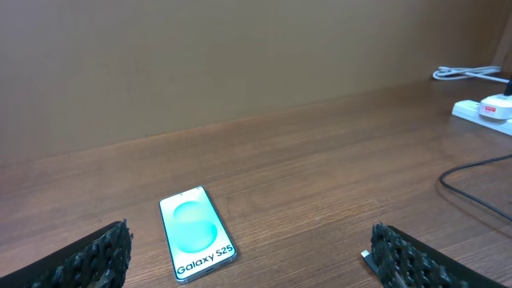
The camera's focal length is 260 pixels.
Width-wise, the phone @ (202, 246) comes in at seven centimetres.
